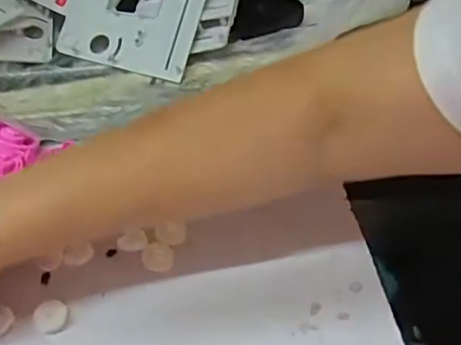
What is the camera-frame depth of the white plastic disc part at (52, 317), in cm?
39.6
